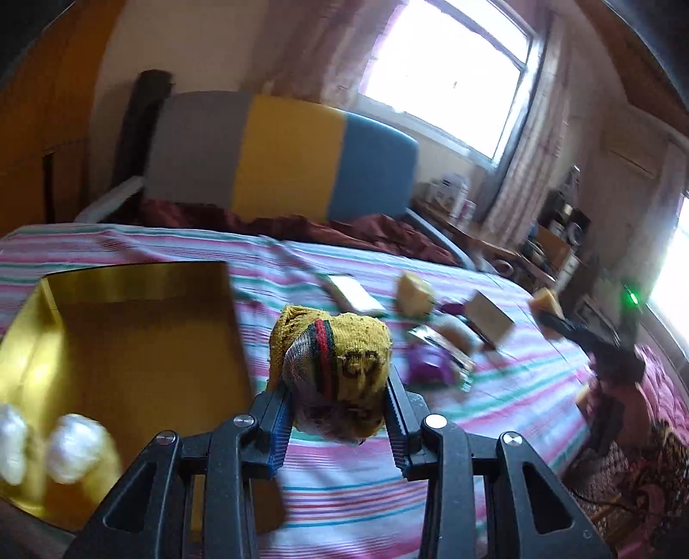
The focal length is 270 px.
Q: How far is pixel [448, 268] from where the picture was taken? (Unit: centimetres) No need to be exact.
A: 67 cm.
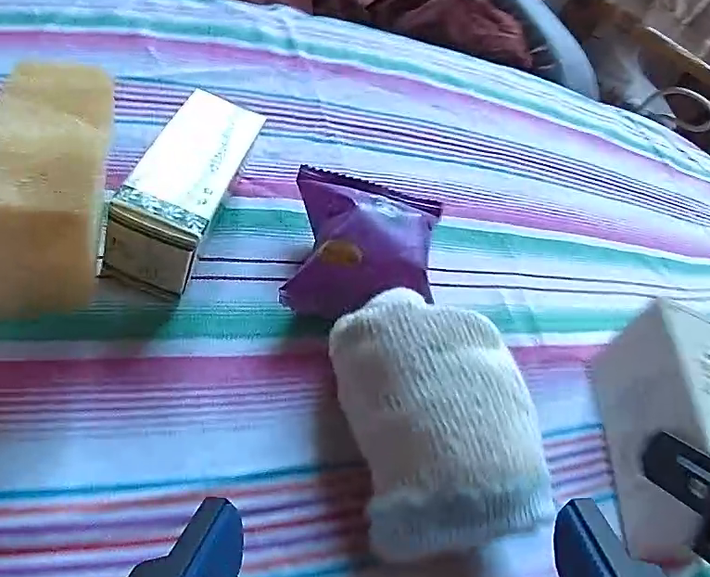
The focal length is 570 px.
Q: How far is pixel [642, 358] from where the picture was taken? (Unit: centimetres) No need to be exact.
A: 21 cm.
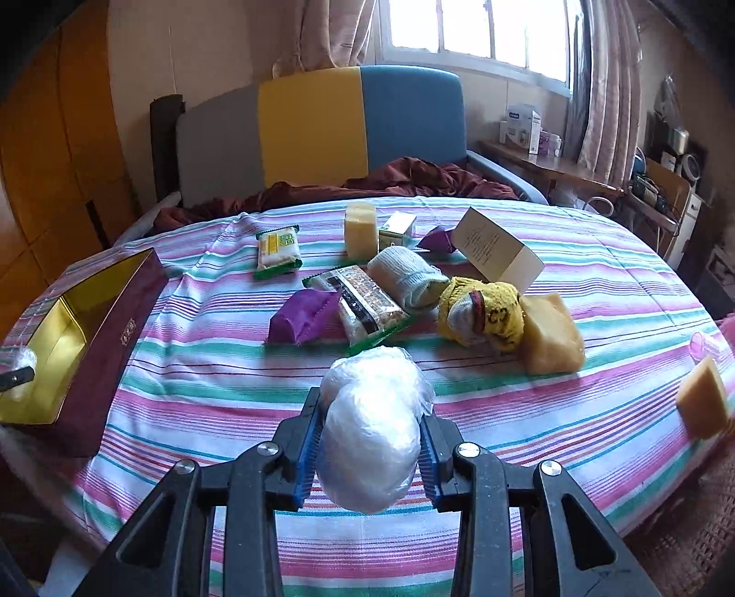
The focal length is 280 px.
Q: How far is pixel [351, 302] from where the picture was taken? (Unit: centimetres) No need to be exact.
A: 23 cm.
